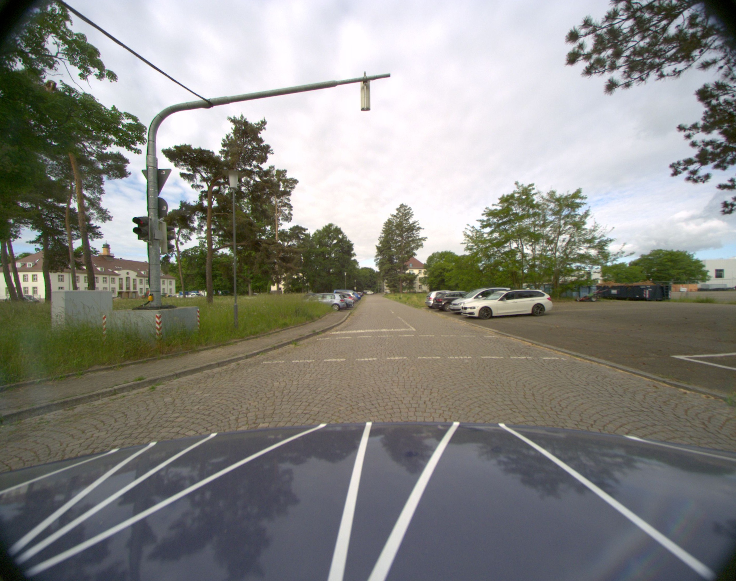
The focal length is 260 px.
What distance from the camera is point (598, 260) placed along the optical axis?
2010 centimetres

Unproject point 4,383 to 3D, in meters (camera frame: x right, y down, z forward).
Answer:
(-6.11, 1.51, 4.32)

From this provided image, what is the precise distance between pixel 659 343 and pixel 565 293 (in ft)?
61.3

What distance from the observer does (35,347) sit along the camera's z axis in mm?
5080

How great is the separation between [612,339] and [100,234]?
2422 inches

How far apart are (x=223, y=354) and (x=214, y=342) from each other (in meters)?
0.81

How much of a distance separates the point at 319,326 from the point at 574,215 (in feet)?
79.2

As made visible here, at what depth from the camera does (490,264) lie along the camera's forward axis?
2183 centimetres

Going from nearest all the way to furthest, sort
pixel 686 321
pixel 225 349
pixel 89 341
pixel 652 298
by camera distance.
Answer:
pixel 89 341, pixel 225 349, pixel 686 321, pixel 652 298

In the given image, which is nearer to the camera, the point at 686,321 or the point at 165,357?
the point at 165,357

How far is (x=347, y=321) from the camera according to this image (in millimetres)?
14851

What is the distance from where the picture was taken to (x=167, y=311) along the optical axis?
723 cm

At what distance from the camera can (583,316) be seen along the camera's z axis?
13618 millimetres

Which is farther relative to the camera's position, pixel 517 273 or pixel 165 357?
pixel 517 273

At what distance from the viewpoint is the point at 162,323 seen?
6.26 m

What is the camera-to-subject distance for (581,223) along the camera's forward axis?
66.1ft

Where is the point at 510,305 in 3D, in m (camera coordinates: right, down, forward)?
(7.21, 0.60, 13.23)

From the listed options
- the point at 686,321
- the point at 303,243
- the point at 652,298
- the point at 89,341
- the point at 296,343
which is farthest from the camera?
the point at 303,243

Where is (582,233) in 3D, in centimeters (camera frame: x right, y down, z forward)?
(1854, -516, 2245)

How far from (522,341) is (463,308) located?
218 inches

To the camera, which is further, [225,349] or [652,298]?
[652,298]

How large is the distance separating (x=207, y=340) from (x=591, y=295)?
2924 centimetres

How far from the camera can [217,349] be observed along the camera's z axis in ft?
23.6
